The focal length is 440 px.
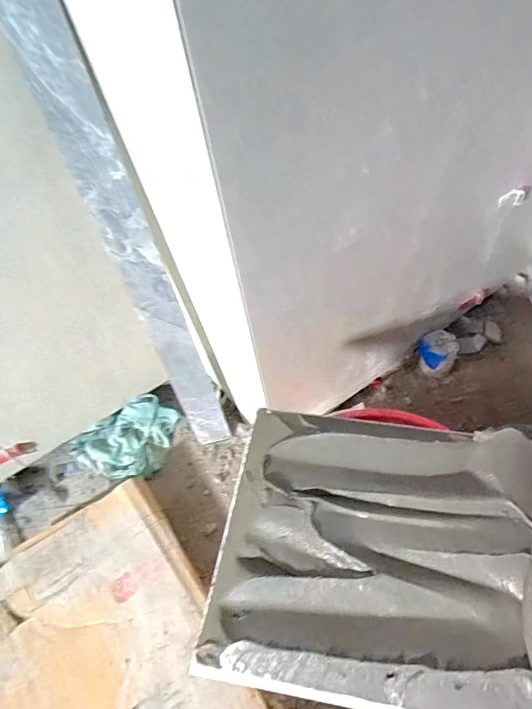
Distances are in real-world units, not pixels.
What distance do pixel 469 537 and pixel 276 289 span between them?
39.3 cm

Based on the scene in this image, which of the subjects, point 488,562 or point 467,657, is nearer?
point 467,657

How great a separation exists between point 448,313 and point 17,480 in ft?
3.290

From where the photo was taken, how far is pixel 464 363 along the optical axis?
3.273 ft

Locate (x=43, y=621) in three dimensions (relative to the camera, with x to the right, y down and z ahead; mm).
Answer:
(-360, 440, 702)

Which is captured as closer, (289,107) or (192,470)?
(289,107)

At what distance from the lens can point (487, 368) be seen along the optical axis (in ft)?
3.271

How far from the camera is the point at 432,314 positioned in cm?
94.1

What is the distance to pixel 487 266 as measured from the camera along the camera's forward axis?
979mm

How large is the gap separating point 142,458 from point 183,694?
42.3 cm

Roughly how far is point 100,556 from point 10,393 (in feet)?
1.072

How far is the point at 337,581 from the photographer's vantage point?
15.84 inches

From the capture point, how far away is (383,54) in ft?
1.645

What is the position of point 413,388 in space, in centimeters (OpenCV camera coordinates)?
(34.5, 8.4, 97.7)

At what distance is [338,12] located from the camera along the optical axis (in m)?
0.433

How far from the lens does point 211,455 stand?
917 mm

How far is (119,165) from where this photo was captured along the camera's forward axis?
1.987 ft

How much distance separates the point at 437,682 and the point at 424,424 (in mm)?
280

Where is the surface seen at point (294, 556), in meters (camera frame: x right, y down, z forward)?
(0.030, 0.211, 0.430)

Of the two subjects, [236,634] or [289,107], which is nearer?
[236,634]

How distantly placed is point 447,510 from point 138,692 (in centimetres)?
54.4

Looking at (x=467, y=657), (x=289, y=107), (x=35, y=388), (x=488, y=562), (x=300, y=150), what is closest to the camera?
(x=467, y=657)

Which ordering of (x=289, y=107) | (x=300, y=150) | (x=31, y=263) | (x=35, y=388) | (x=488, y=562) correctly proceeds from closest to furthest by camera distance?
(x=488, y=562) < (x=289, y=107) < (x=300, y=150) < (x=31, y=263) < (x=35, y=388)
